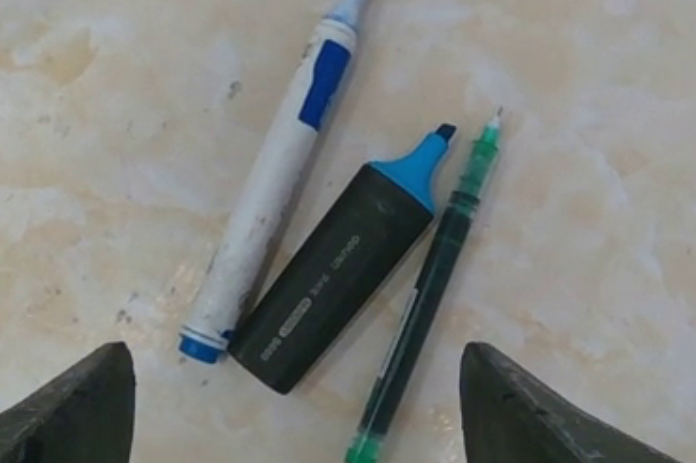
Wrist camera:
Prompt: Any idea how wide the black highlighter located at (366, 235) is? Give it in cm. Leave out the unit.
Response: 2.6

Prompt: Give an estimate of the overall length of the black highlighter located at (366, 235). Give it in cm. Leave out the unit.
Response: 9.9

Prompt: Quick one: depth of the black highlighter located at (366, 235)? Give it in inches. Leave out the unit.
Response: 9.8

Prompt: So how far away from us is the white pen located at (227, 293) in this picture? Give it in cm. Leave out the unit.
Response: 25.0

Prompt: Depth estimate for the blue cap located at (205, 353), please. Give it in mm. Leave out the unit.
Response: 251

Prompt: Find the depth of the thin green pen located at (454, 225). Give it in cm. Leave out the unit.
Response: 25.6

